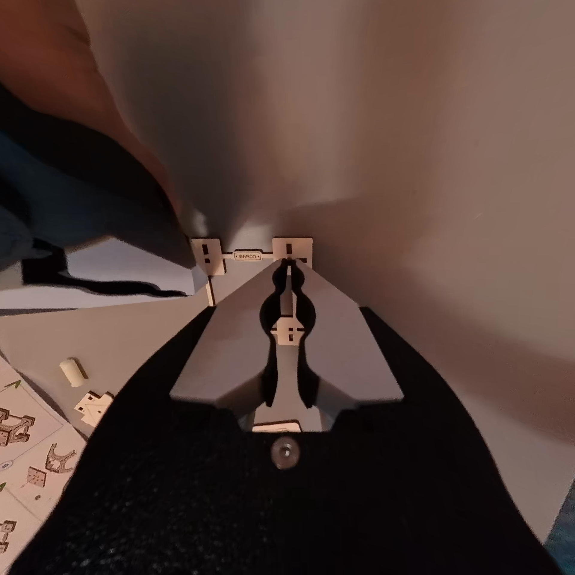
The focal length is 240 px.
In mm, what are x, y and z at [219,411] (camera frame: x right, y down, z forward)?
(-17, 31, 61)

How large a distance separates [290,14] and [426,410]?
16.4 centimetres

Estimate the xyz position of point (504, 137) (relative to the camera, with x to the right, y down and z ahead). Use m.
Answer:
(0.111, -0.077, 0.123)

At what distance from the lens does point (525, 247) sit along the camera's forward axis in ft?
0.482

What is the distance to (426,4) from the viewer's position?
0.104 metres

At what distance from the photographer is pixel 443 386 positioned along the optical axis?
0.067m

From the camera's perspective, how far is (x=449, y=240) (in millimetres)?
148

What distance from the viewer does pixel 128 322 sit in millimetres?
191

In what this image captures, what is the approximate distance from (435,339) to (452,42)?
0.170 m

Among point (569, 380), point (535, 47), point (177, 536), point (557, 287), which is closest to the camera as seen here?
point (177, 536)

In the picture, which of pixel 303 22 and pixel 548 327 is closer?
pixel 303 22

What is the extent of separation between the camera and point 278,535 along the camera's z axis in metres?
0.040

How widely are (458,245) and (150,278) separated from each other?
170mm

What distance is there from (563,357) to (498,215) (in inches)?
5.23

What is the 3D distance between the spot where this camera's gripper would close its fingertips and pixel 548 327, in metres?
0.189

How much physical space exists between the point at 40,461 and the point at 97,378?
0.112m

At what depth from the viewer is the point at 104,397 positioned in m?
0.228

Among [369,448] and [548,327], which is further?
[548,327]

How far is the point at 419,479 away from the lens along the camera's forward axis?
46mm

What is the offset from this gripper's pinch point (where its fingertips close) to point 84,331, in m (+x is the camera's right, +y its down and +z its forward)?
(-0.166, 0.050, 0.045)

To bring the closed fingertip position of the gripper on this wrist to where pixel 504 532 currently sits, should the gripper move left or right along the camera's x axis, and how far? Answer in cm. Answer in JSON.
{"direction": "right", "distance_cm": 3.9}

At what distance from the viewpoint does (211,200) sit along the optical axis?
0.146m

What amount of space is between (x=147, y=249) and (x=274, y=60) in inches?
4.42

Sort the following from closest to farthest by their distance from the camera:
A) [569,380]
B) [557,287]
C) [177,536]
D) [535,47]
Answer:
[177,536]
[535,47]
[557,287]
[569,380]

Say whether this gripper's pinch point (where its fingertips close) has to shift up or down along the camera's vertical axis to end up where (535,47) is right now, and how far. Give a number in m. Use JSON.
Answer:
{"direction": "up", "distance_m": 0.093}

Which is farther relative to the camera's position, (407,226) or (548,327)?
(548,327)

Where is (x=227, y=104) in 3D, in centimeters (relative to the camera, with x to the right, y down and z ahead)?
(-3.1, -9.4, 12.4)
